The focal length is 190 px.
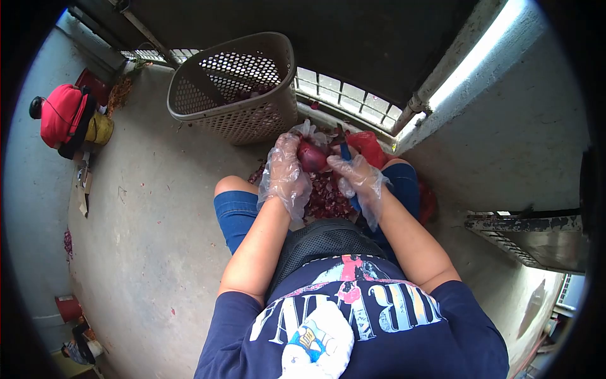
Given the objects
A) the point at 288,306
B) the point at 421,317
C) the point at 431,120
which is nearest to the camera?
the point at 421,317

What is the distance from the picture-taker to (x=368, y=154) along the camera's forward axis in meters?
0.64

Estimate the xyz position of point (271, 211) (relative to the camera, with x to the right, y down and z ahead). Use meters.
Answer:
(-0.046, 0.029, 0.305)

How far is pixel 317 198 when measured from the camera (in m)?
0.77

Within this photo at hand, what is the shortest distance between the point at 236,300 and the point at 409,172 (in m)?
0.48

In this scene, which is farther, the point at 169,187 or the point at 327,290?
the point at 169,187

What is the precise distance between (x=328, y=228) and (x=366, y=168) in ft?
0.41

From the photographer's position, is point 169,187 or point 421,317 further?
point 169,187

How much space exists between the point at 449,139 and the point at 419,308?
464 millimetres

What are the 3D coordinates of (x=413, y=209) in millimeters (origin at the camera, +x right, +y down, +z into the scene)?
(303, 45, 454)

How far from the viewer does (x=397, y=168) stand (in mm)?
457

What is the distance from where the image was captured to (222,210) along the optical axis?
417 mm

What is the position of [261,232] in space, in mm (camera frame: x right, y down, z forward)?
(-63, 63, 303)

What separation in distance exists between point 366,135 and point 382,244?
44.7 centimetres

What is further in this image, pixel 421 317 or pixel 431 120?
pixel 431 120

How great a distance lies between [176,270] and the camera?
859 mm

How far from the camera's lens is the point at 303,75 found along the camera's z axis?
0.91 m

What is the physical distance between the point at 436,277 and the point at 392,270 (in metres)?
0.08

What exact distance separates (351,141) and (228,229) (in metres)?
0.55

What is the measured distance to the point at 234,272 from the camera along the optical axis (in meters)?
0.29

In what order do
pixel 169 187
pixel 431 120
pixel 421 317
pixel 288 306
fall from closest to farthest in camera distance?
pixel 421 317
pixel 288 306
pixel 431 120
pixel 169 187

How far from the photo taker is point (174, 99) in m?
0.51

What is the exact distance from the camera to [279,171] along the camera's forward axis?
0.30 metres
